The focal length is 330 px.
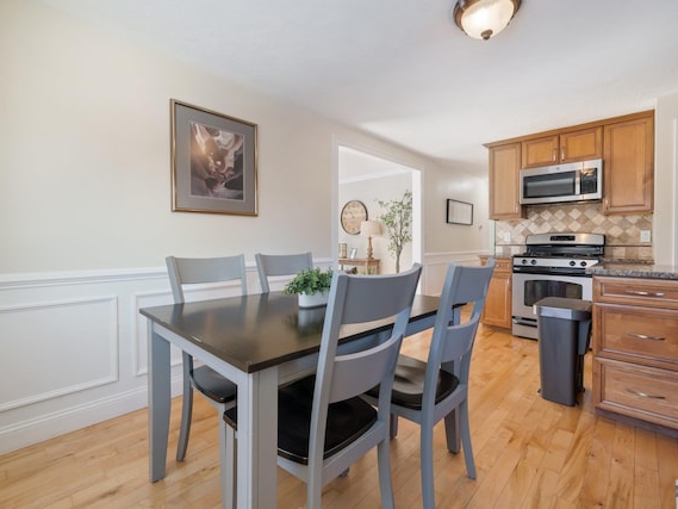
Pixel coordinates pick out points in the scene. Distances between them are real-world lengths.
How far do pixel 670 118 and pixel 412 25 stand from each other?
251 cm

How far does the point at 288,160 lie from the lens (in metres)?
2.96

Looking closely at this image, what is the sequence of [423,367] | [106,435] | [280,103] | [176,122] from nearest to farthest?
[423,367]
[106,435]
[176,122]
[280,103]

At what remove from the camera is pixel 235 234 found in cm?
261

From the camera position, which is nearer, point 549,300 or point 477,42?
point 477,42

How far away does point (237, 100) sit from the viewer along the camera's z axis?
2.58 meters

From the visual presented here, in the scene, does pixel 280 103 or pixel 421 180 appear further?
pixel 421 180

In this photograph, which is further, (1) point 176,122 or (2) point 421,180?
(2) point 421,180

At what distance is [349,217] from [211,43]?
13.9ft

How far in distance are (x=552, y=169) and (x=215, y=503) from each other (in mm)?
4037

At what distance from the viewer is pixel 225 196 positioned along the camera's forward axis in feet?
8.27

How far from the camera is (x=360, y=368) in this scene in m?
0.95

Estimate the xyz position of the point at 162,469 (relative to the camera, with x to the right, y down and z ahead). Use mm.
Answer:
(-779, 951, 1468)

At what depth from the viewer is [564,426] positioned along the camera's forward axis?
1.85 meters

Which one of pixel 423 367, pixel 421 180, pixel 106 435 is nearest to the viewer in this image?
pixel 423 367

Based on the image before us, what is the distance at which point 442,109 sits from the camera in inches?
118

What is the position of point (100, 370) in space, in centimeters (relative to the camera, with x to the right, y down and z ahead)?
(-142, 69, 199)

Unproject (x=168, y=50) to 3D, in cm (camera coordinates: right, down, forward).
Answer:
(-110, -132, 215)

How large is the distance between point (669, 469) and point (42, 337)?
3.20 metres

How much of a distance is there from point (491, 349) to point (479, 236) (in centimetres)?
357

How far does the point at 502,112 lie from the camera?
3056mm

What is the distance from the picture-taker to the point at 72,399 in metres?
1.90

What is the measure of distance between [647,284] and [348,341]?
1781 mm
